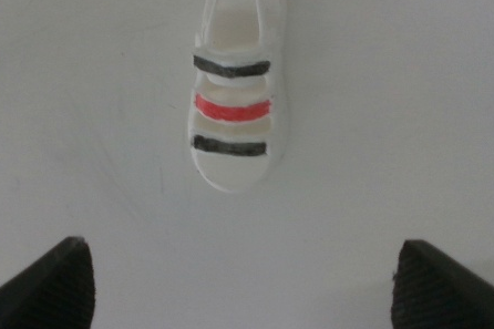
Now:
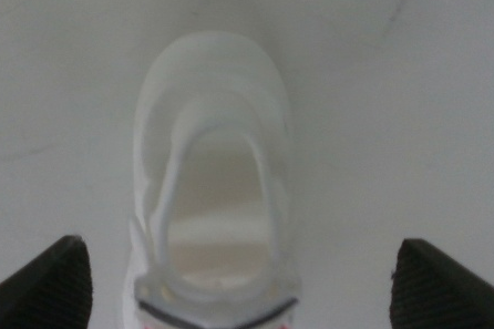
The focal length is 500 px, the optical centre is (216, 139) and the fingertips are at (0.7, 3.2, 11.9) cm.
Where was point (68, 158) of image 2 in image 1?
[171, 31]
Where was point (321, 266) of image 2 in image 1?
[308, 109]
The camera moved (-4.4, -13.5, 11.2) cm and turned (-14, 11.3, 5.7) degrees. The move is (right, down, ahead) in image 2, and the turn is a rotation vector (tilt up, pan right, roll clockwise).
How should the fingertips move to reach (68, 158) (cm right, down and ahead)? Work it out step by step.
Same point in image 1: (171, 31)
Lens distortion: small
Without the rotation = (171, 31) rotated by (14, -11.3, -5.7) degrees = (40, -104)
Shift in y = -104 − 158 = -262 px
Pixels from centre = -104 − 139 = -243 px
Depth = (focal length × move down − pixels from centre × move ahead) ÷ shift = (500 × (-13.5) − (-243) × 11.2) ÷ (-262) = (-6750 − (-2721.6)) ÷ (-262) = -4028.4 ÷ (-262) = 15.4 cm
Right of the camera = (x − centre x) × depth ÷ focal length = (68 − 216) × 15.4 ÷ 500 = -4.6 cm
Down from the camera = (y − centre y) × depth ÷ focal length = (158 − 139) × 15.4 ÷ 500 = 0.6 cm
From the fingertips = (right, down, depth) − fingertips = (-4.6, 0.6, 15.4) − (0.7, 3.2, 11.9) = (-5.3, -2.6, 3.5) cm
If I closed now, would that point be between the fingertips? no
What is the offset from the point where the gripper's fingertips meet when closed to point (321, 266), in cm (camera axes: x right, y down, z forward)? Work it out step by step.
Same point in image 1: (308, 109)
Lens distortion: small
Without the rotation = (308, 109) rotated by (14, -11.3, -5.7) degrees = (200, -21)
Shift in y = -21 − 266 = -287 px
Pixels from centre = -21 − 139 = -160 px
Depth = (focal length × move down − pixels from centre × move ahead) ÷ shift = (500 × (-13.5) − (-160) × 11.2) ÷ (-287) = (-6750 − (-1792)) ÷ (-287) = -4958 ÷ (-287) = 17.3 cm
Right of the camera = (x − centre x) × depth ÷ focal length = (321 − 216) × 17.3 ÷ 500 = 3.6 cm
Down from the camera = (y − centre y) × depth ÷ focal length = (266 − 139) × 17.3 ÷ 500 = 4.4 cm
From the fingertips = (right, down, depth) − fingertips = (3.6, 4.4, 17.3) − (0.7, 3.2, 11.9) = (2.9, 1.2, 5.4) cm
If I closed now, would that point be between the fingertips? no
